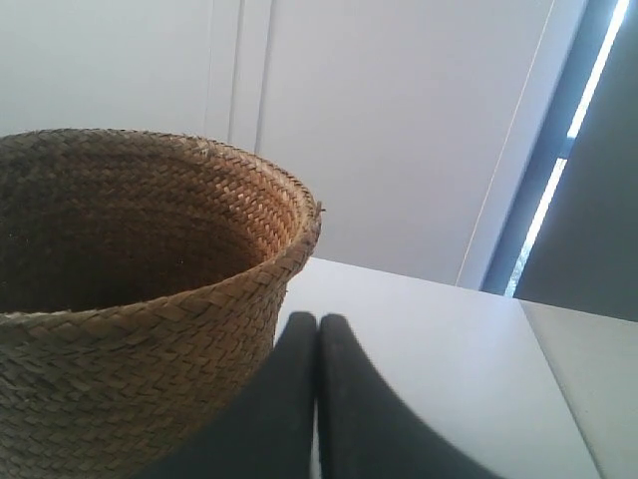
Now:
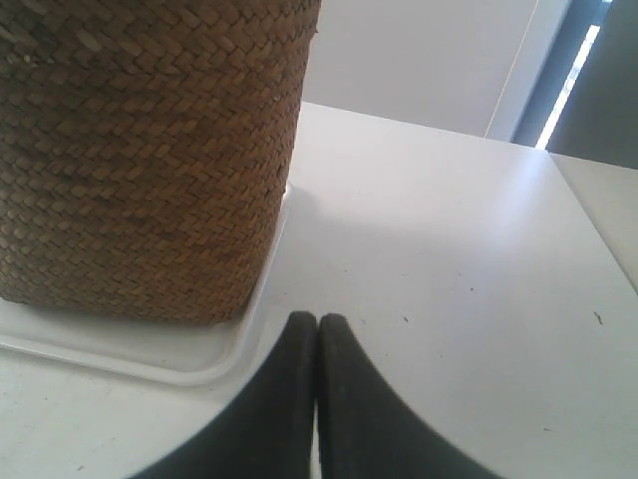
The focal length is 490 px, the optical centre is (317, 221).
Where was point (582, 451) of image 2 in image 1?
out of view
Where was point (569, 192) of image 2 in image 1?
[542, 353]
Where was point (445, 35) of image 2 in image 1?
[421, 180]
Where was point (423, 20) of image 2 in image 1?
[400, 167]
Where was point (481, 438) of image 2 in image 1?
out of view
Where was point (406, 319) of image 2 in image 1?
out of view
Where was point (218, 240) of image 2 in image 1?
out of view
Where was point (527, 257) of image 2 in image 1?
[500, 444]
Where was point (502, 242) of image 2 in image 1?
[477, 425]
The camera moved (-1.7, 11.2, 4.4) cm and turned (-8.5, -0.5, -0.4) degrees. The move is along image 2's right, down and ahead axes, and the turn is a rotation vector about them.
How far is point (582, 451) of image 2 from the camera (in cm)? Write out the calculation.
Match in image 1: out of view, so can't triangulate
Estimated depth ≈ 30.3 cm
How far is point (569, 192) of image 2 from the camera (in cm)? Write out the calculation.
Match in image 1: (542, 353)
Lens distortion: small
Corrected for the turn = (542, 353) rotated by (8.5, 0.5, 0.4) degrees = (540, 279)
Shift in y = 279 - 192 = 87 px
Pixels from centre = 279 - 221 = 58 px
Depth = (focal length * move down - pixels from centre * move ahead) / shift = (490 * 11.2 - 58 * 4.4) / 87 = (5488 - 255.2) / 87 = 5232.8 / 87 = 60.1 cm
